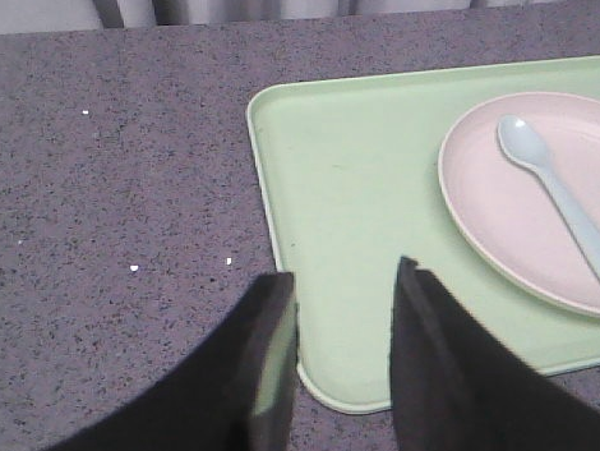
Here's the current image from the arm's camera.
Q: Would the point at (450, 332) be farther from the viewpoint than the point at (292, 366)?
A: No.
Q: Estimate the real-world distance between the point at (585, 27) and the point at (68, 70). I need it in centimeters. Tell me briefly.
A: Roughly 47.7 cm.
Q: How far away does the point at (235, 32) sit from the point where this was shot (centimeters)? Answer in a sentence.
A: It's roughly 55.8 cm from the lens.
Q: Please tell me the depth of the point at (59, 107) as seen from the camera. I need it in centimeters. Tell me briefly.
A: Depth: 48.6 cm.
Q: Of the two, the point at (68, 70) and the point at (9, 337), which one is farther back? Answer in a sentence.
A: The point at (68, 70) lies farther out.
